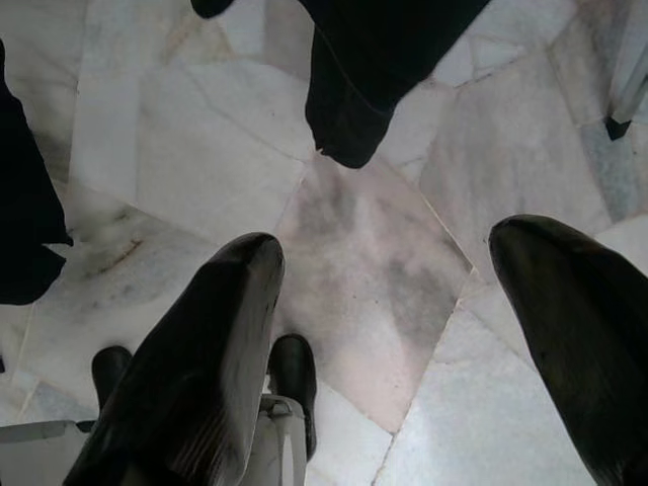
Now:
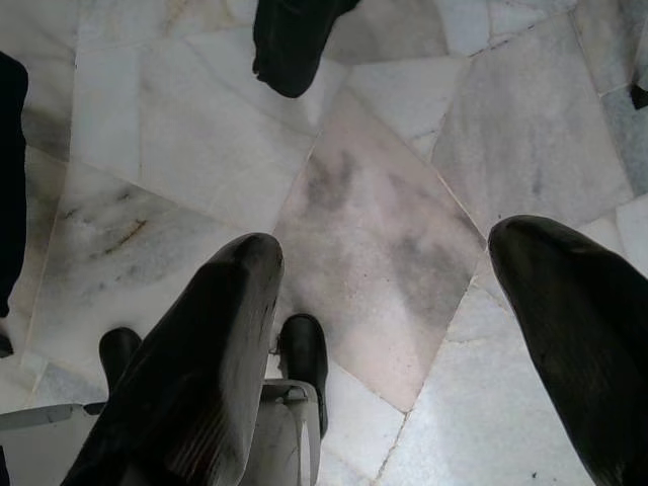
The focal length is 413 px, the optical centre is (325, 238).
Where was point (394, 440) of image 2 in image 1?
[381, 461]
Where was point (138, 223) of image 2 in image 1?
[133, 243]
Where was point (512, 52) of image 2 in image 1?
[495, 84]
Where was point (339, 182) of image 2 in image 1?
[330, 206]
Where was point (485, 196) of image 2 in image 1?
[470, 221]
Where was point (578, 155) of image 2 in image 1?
[559, 182]
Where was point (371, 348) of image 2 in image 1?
[359, 369]
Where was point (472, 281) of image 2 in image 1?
[458, 304]
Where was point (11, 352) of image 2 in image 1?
[3, 370]
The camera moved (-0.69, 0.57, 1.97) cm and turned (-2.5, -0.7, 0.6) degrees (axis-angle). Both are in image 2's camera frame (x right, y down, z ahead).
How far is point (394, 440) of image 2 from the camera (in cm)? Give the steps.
Same point in image 1: (381, 461)
Lens distortion: small
Corrected for the turn = (381, 461) rotated by (2.5, 0.7, -0.6) degrees = (387, 438)
Parallax in x = 387 - 394 = -7 px, too small to triangulate
Depth ~ 63.2 cm
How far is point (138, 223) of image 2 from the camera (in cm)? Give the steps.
Same point in image 1: (133, 243)
Lens distortion: small
Corrected for the turn = (133, 243) rotated by (2.5, 0.7, -0.6) degrees = (139, 227)
Parallax in y = 227 - 223 = 4 px, too small to triangulate
Depth ~ 63.5 cm
